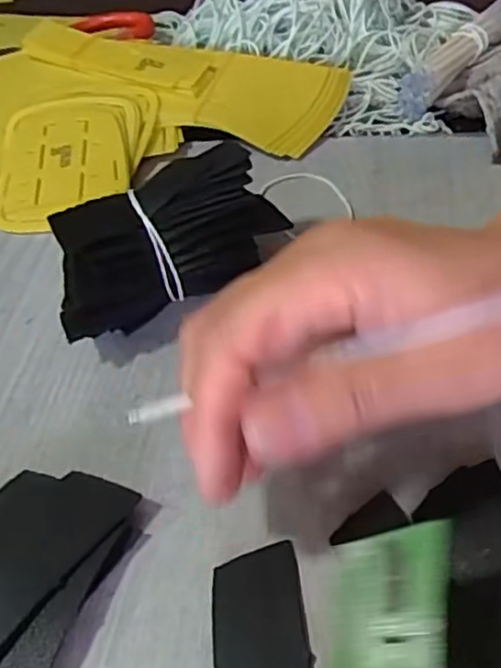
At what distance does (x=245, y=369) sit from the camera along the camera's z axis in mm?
180

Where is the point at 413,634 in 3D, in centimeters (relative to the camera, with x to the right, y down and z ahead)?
(4.0, 7.4, 15.9)

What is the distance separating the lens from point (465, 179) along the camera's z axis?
0.351 metres

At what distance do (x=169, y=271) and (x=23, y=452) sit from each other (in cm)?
9.2

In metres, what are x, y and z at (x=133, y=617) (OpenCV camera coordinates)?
(-0.037, 0.089, 0.208)

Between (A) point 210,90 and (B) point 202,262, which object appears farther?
(A) point 210,90

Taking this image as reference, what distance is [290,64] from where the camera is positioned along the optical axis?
41.4 cm

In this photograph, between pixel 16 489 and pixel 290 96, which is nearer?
pixel 16 489

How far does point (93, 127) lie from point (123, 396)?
187 mm

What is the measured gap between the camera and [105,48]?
43.2 centimetres

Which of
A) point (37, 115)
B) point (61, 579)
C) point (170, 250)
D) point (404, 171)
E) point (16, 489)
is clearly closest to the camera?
point (61, 579)

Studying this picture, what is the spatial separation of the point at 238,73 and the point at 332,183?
10.7 centimetres

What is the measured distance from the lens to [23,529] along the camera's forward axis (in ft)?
0.729

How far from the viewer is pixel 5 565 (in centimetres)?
21.3

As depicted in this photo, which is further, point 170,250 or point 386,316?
point 170,250

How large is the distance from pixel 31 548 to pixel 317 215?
8.26 inches

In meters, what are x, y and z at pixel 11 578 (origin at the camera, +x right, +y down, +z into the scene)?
(-0.075, 0.077, 0.210)

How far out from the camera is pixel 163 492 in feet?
0.781

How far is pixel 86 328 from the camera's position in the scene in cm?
27.7

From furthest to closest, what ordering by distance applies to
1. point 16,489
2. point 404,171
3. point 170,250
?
point 404,171, point 170,250, point 16,489

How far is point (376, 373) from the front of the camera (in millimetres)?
179

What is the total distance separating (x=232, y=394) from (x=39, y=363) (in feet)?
0.460

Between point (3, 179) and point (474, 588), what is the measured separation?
0.323 meters
